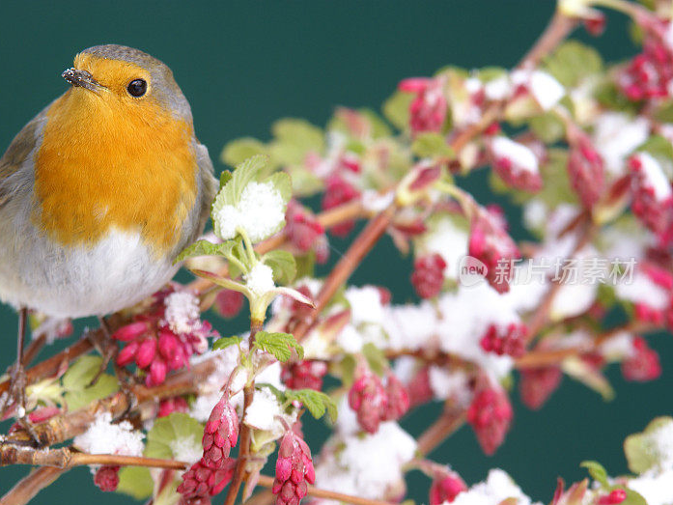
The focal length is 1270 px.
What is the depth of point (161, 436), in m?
0.355
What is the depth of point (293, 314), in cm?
38.4
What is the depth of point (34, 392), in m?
0.366
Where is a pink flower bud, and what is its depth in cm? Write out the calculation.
Pixel: (493, 250)
Edges: (481, 211), (507, 291)
Size in the image = sqrt((507 - 481)**2 + (291 - 211)**2) = 84 px
Physical size ~ 2.6 cm
Distance = focal length * physical size / size in the image = 1270 * 2.6 / 84 = 39.3 cm
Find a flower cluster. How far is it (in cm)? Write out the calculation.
Pixel: (164, 336)
Edges: (118, 365), (197, 305)
Size in the image = sqrt((197 - 118)**2 + (365 - 305)**2) = 99 px
Physical size ~ 2.9 cm
Distance = focal length * physical size / size in the image = 1270 * 2.9 / 99 = 37.2 cm
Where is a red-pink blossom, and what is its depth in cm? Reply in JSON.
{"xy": [292, 472], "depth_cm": 31.3}
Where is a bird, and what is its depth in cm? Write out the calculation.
Pixel: (91, 195)
Edges: (10, 395), (169, 70)
Size in the image = sqrt((169 - 10)**2 + (395 - 70)**2) = 362 px
Physical size ~ 10.8 cm
Distance = focal length * physical size / size in the image = 1270 * 10.8 / 362 = 37.9 cm
